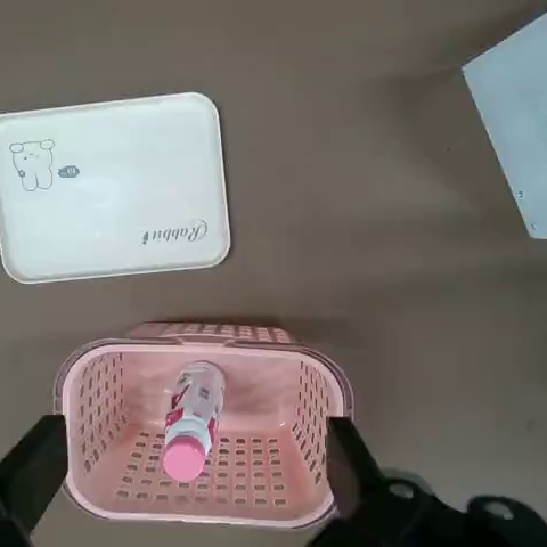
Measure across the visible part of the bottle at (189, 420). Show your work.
Real size ≈ 5.2 cm
Edges: (168, 414), (216, 428)
Size in the image = √((216 − 168)² + (428 − 414)²) = 50 px
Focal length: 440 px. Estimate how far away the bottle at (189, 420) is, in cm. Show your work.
Distance = focal length × real size / size in the image = 440 × 5.2 / 50 = 45.8 cm
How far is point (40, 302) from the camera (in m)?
0.608
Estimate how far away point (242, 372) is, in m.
0.601
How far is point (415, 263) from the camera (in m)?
0.583
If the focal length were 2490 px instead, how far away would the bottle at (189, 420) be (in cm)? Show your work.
Distance = focal length × real size / size in the image = 2490 × 5.2 / 50 = 259.0 cm
